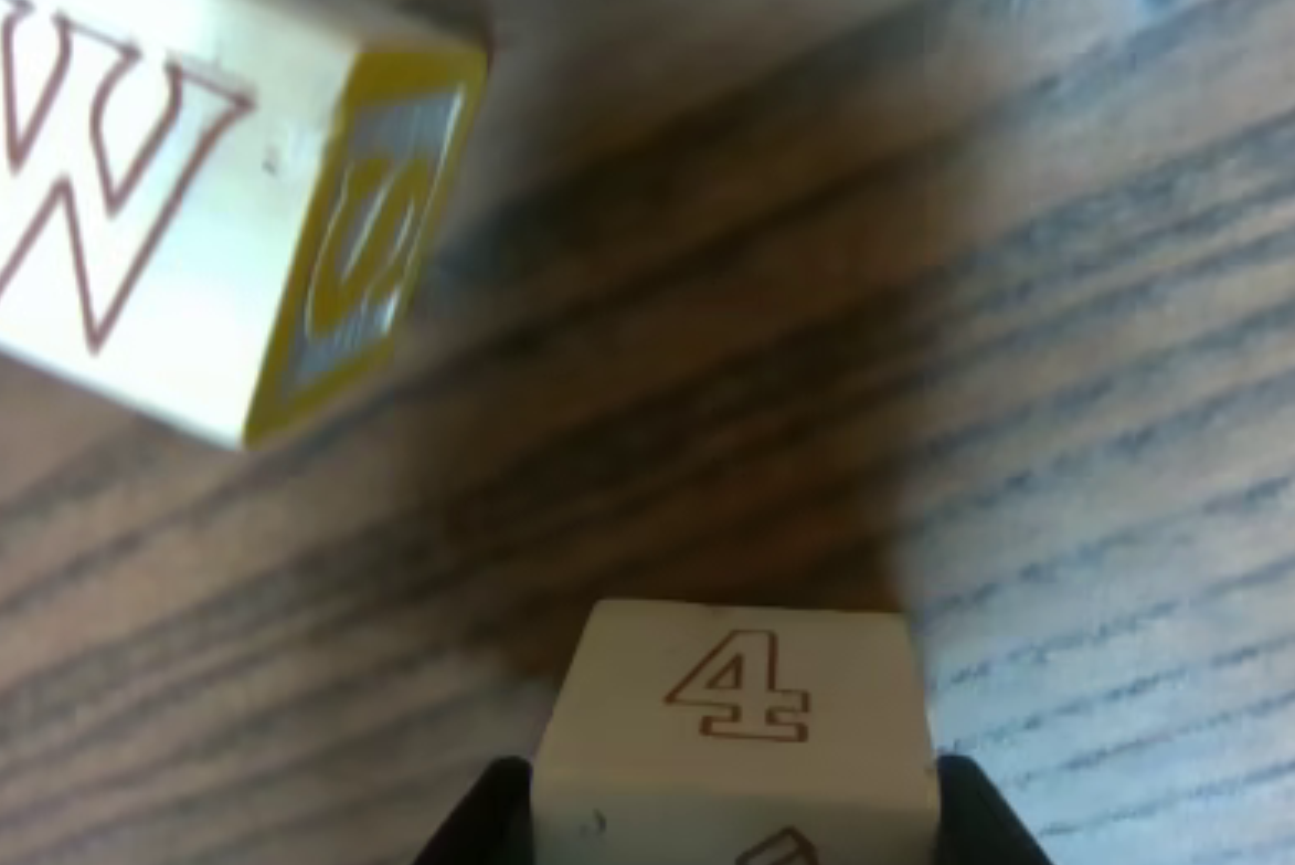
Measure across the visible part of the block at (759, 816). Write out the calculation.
True span ≈ 3.0 cm
Endpoints: (534, 816), (935, 816)
Span in the image = 935 - 534 = 401 px
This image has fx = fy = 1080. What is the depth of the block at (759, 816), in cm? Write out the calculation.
Distance = focal length * true span / span in the image = 1080 * 3.0 / 401 = 8.1 cm
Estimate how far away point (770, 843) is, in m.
0.08
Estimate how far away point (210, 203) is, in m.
0.07
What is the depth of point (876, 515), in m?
0.10
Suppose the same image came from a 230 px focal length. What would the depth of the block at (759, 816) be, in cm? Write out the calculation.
Distance = focal length * true span / span in the image = 230 * 3.0 / 401 = 1.7 cm
